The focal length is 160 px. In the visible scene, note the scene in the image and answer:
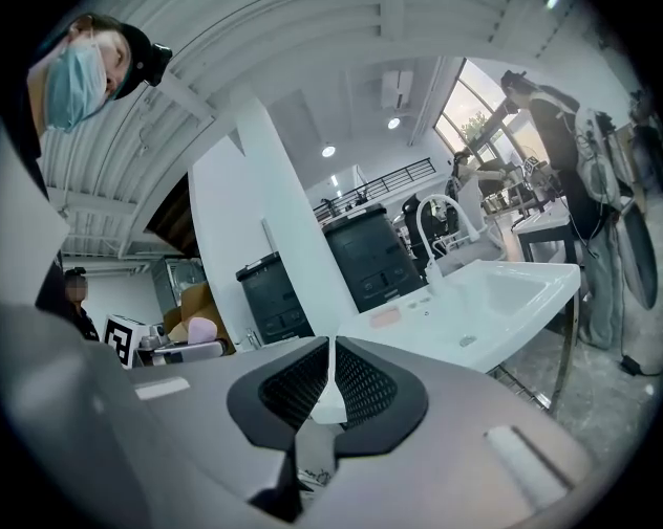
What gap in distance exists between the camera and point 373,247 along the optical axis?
101.1cm

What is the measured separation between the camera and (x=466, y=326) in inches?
18.25

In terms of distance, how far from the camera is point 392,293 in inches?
38.78

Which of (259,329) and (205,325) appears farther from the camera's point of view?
(259,329)

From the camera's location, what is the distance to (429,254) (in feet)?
1.794

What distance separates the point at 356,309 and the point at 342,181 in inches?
222.31

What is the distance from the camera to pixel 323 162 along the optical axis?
5.313 meters

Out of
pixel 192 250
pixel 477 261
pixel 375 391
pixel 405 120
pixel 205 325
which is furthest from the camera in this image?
pixel 405 120

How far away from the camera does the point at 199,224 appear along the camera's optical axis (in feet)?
3.733

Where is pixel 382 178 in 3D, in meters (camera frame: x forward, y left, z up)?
(5.148, -1.847, 3.105)

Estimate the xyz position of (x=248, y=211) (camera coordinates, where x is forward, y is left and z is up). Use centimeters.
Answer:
(195.9, 114.5, 72.9)

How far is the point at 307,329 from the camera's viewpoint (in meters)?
1.076

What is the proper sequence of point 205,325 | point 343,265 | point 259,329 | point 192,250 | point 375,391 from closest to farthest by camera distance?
1. point 375,391
2. point 205,325
3. point 343,265
4. point 259,329
5. point 192,250

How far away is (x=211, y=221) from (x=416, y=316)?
1.728m

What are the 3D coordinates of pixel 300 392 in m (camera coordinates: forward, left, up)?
(0.075, 0.017, -0.073)

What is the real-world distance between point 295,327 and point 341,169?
228.28 inches

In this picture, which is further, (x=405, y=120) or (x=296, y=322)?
(x=405, y=120)

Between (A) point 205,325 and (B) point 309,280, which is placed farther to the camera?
(B) point 309,280

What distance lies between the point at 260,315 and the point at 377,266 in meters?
0.937

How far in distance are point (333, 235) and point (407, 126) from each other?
6.937 meters

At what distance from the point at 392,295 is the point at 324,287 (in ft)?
1.659

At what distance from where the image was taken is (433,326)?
0.507m

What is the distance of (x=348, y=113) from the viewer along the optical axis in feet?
12.598
